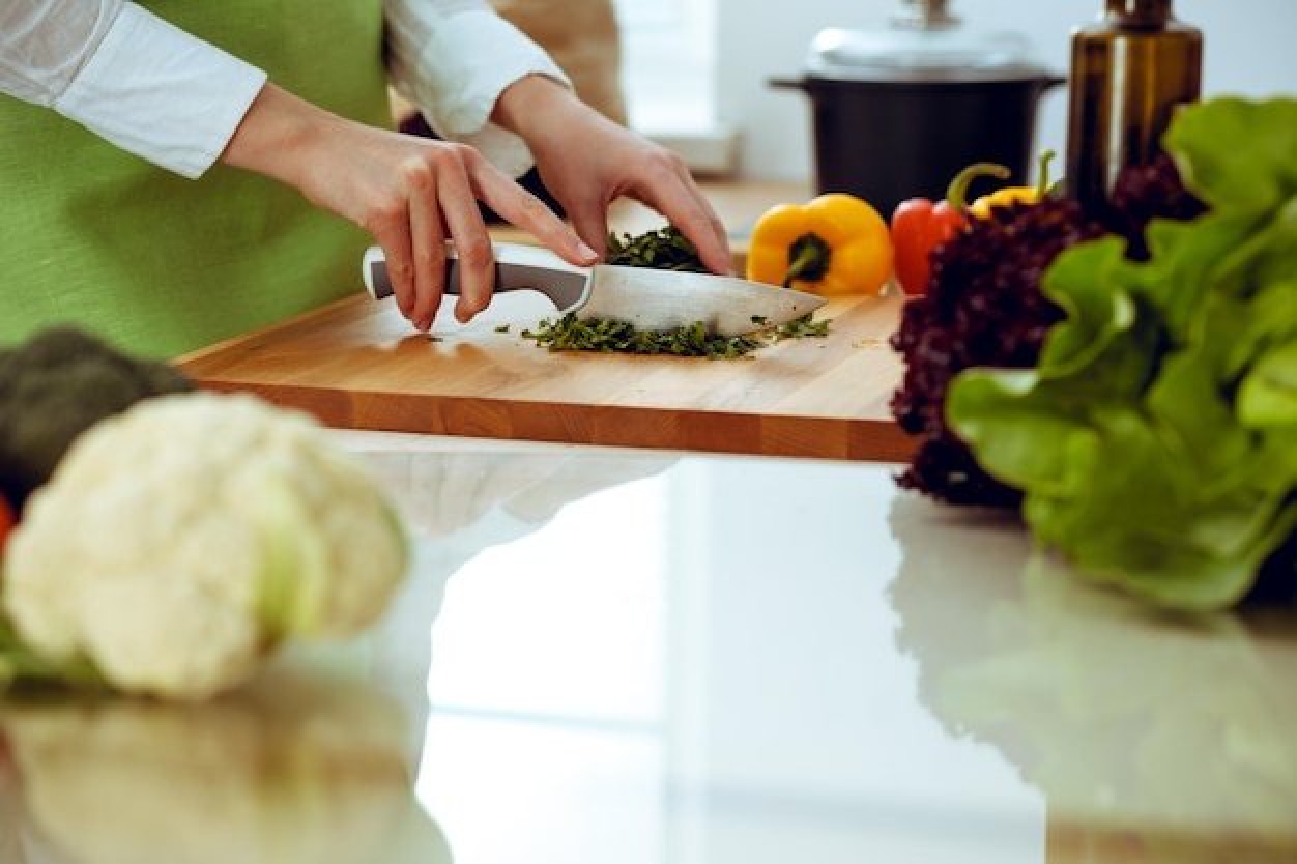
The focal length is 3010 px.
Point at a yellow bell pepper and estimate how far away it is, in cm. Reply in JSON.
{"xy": [823, 247], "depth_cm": 224.3}
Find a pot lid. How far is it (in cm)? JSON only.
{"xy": [920, 52], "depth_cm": 277.5}
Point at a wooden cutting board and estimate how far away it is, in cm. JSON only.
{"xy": [577, 386], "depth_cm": 180.8}
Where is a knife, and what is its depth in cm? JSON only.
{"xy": [626, 293], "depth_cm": 194.2}
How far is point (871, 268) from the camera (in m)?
2.232
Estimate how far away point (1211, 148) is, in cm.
134.5
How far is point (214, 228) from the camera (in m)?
2.165
